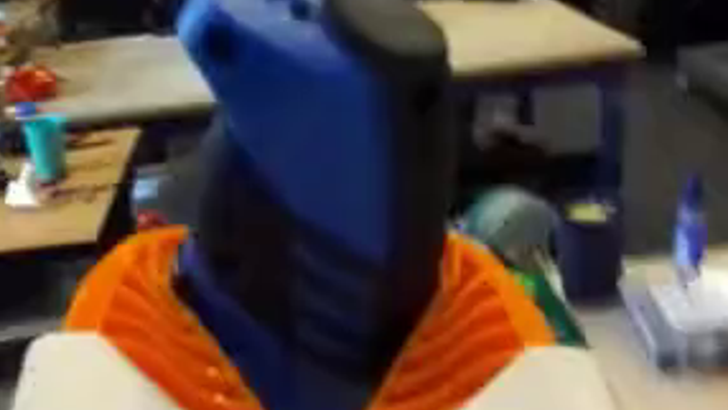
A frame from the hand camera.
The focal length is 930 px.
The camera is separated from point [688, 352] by 807 millimetres.
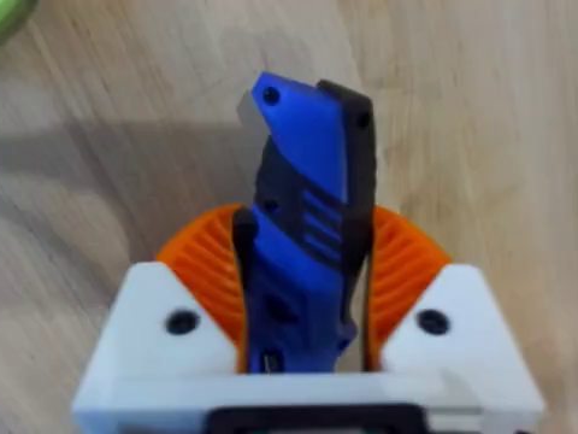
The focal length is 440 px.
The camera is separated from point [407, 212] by 261 millimetres.
